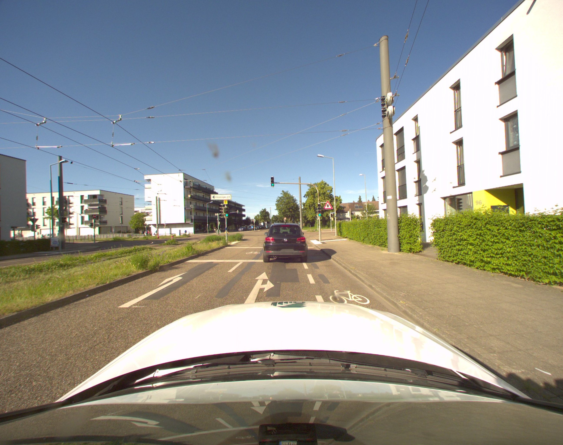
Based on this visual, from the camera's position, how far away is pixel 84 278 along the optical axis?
6.14 metres

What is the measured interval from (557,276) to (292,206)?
205 ft

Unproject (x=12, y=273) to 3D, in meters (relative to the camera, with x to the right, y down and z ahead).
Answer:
(-9.77, 1.85, 7.54)

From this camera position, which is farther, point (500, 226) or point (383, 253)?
point (383, 253)

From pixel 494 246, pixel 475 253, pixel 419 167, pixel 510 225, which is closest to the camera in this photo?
pixel 510 225

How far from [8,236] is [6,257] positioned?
6985mm

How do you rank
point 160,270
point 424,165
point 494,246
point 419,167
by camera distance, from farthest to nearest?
point 419,167
point 424,165
point 160,270
point 494,246

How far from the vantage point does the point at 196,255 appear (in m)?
10.4

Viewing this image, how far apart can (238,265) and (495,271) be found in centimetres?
785

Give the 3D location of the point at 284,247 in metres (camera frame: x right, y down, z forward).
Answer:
(-0.05, 0.99, 8.11)

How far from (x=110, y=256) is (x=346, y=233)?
1683 cm

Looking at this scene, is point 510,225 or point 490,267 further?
point 490,267

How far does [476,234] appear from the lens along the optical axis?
231 inches

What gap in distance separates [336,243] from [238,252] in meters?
7.39

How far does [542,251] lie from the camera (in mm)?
4365

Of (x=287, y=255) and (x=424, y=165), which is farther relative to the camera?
(x=424, y=165)

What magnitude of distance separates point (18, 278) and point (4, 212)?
820 inches

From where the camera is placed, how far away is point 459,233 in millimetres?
6337

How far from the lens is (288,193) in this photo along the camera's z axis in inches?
2709

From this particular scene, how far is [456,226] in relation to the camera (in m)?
6.49

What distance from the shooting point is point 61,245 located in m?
18.9

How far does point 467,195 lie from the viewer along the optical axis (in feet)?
39.6

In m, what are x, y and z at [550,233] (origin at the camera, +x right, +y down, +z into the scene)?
(5.32, 0.24, 4.22)
